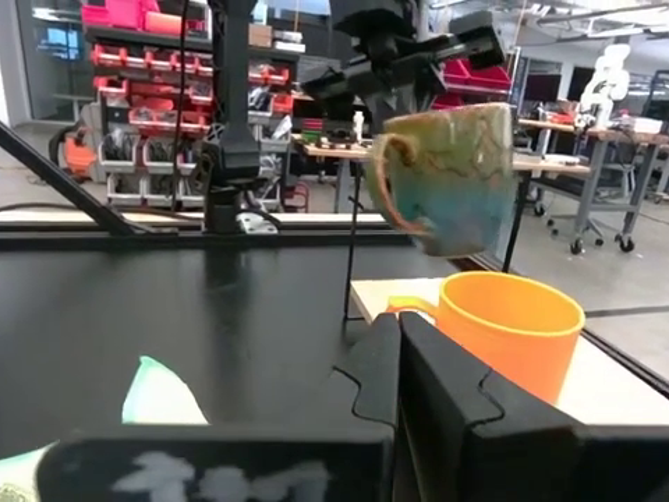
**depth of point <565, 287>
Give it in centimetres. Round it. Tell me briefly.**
Point <565, 287> has a depth from the camera of 266 centimetres.

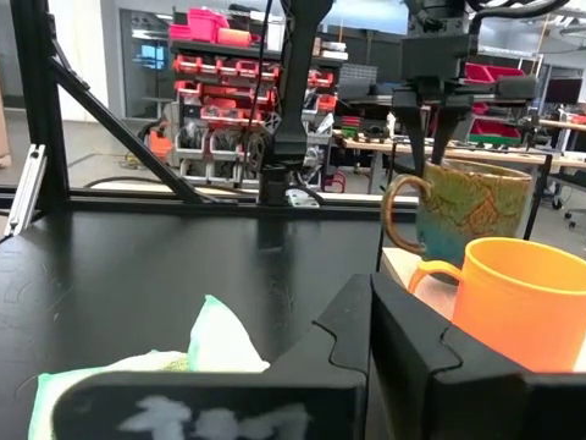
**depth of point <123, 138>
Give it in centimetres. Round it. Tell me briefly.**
Point <123, 138> has a depth from the camera of 66 centimetres.

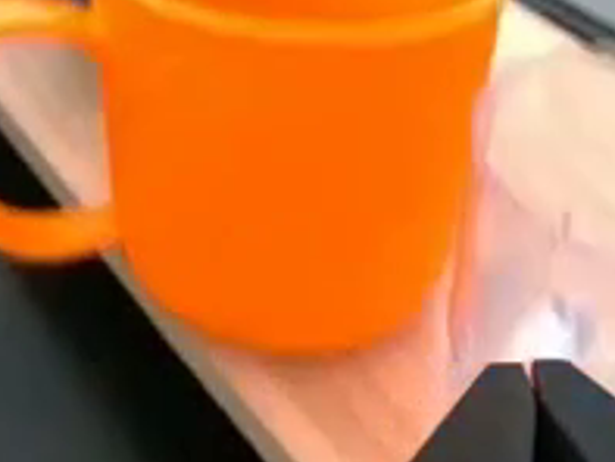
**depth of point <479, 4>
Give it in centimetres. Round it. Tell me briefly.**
Point <479, 4> has a depth from the camera of 19 centimetres.

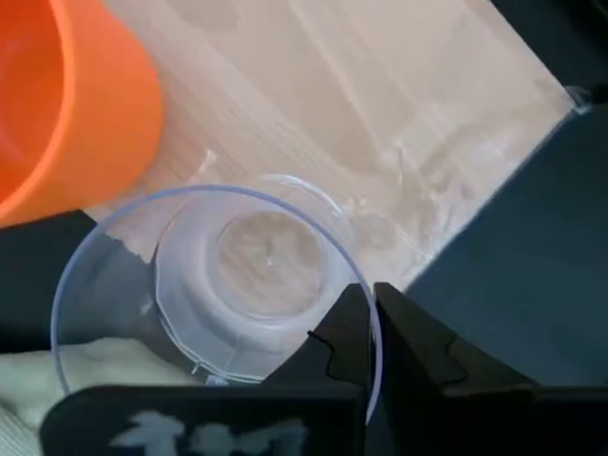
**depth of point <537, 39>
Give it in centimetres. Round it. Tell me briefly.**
Point <537, 39> has a depth from the camera of 23 centimetres.

